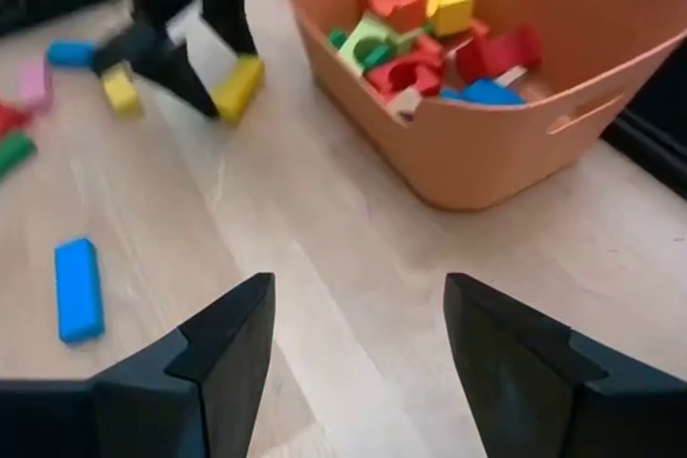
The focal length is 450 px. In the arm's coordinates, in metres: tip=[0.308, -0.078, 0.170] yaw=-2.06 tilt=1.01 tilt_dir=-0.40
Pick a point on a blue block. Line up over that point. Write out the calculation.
Blue block: pixel (80, 301)
Spot straight below the gripper: (383, 433)
Error right in the picture ≈ -0.197 m
Error up in the picture ≈ 0.082 m
Picture right, in the arm's axes = (cos(yaw), sin(yaw)) = (cos(-2.06), sin(-2.06)) = (-0.470, -0.883)
Picture up, in the arm's axes = (-sin(yaw), cos(yaw)) = (0.883, -0.470)
Move = error right · picture right + error up · picture up = -0.197 · (-0.470, -0.883) + 0.082 · (0.883, -0.470) = (0.165, 0.135) m
Target = tip + move = (0.308, -0.078) + (0.165, 0.135) = (0.473, 0.057) m
Distance to move = √(0.165² + 0.135²) = 0.213 m
Already lined up (within 0.02 m)? 0.213 ≥ 0.02, so no
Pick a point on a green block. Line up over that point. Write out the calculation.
Green block: pixel (15, 146)
Spot straight below the gripper: (383, 433)
Error right in the picture ≈ -0.306 m
Error up in the picture ≈ 0.236 m
Picture right, in the arm's axes = (cos(yaw), sin(yaw)) = (cos(-2.06), sin(-2.06)) = (-0.470, -0.883)
Picture up, in the arm's axes = (-sin(yaw), cos(yaw)) = (0.883, -0.470)
Move = error right · picture right + error up · picture up = -0.306 · (-0.470, -0.883) + 0.236 · (0.883, -0.470) = (0.352, 0.159) m
Target = tip + move = (0.308, -0.078) + (0.352, 0.159) = (0.660, 0.081) m
Distance to move = √(0.352² + 0.159²) = 0.386 m
Already lined up (within 0.02 m)? 0.386 ≥ 0.02, so no
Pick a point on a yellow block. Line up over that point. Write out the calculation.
Yellow block: pixel (233, 94)
Spot straight below the gripper: (383, 433)
Error right in the picture ≈ -0.107 m
Error up in the picture ≈ 0.271 m
Picture right, in the arm's axes = (cos(yaw), sin(yaw)) = (cos(-2.06), sin(-2.06)) = (-0.470, -0.883)
Picture up, in the arm's axes = (-sin(yaw), cos(yaw)) = (0.883, -0.470)
Move = error right · picture right + error up · picture up = -0.107 · (-0.470, -0.883) + 0.271 · (0.883, -0.470) = (0.290, -0.033) m
Target = tip + move = (0.308, -0.078) + (0.290, -0.033) = (0.598, -0.111) m
Distance to move = √(0.290² + (-0.033)²) = 0.292 m
Already lined up (within 0.02 m)? 0.292 ≥ 0.02, so no
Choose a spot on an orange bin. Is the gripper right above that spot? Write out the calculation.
Orange bin: pixel (613, 11)
Spot straight below the gripper: (383, 433)
Error right in the picture ≈ 0.183 m
Error up in the picture ≈ 0.244 m
Picture right, in the arm's axes = (cos(yaw), sin(yaw)) = (cos(-2.06), sin(-2.06)) = (-0.470, -0.883)
Picture up, in the arm's axes = (-sin(yaw), cos(yaw)) = (0.883, -0.470)
Move = error right · picture right + error up · picture up = 0.183 · (-0.470, -0.883) + 0.244 · (0.883, -0.470) = (0.129, -0.276) m
Target = tip + move = (0.308, -0.078) + (0.129, -0.276) = (0.437, -0.354) m
Distance to move = √(0.129² + (-0.276)²) = 0.305 m
Lined up (within 0.02 m)? 0.305 ≥ 0.02, so no
